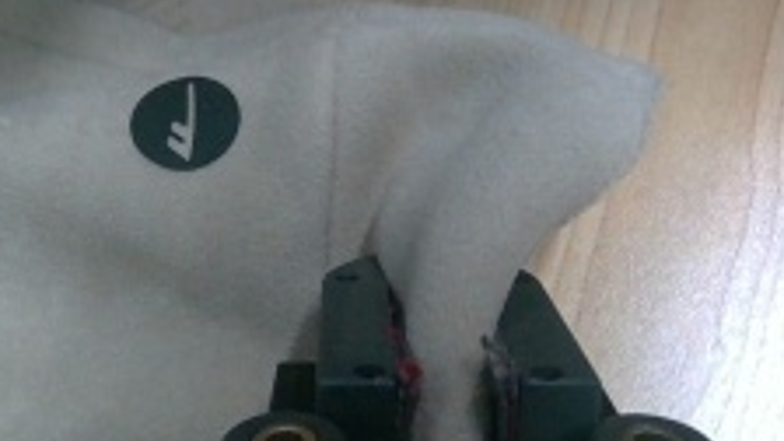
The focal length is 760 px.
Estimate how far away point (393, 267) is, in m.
0.105
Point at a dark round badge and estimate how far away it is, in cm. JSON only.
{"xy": [187, 117], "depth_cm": 13.1}
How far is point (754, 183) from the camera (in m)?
0.128
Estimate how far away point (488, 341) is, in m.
0.089
